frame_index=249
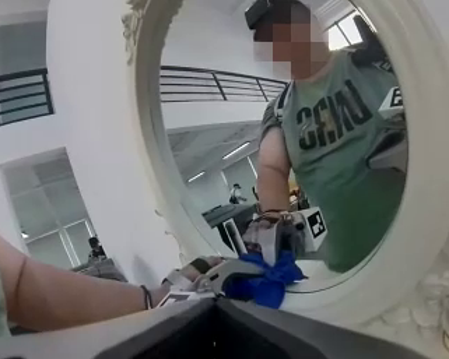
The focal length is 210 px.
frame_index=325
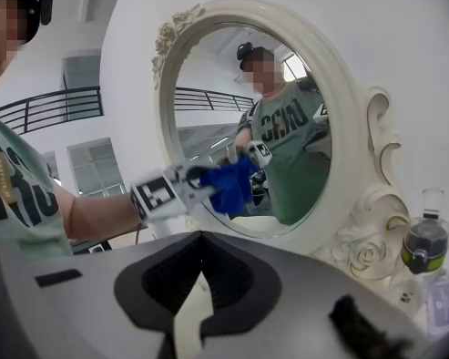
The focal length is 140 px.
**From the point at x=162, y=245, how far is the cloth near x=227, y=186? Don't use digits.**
twenty centimetres

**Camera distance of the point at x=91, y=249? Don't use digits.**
forty-five centimetres

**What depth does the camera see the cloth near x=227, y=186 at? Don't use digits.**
twenty-eight centimetres

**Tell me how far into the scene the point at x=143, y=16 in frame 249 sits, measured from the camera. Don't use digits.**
thirty-three centimetres

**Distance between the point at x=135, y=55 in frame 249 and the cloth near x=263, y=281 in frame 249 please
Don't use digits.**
forty-nine centimetres

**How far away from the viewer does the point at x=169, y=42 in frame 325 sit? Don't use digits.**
twenty-five centimetres

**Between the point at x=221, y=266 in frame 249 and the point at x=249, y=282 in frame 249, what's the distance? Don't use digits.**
five centimetres

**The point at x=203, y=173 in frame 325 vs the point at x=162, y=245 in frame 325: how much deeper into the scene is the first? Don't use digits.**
twenty-two centimetres

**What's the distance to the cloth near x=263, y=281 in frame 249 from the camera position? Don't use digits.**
thirty centimetres

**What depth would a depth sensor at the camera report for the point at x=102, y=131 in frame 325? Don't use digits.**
one hundred seventy-five centimetres

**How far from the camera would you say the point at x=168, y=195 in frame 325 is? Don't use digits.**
twenty-one centimetres

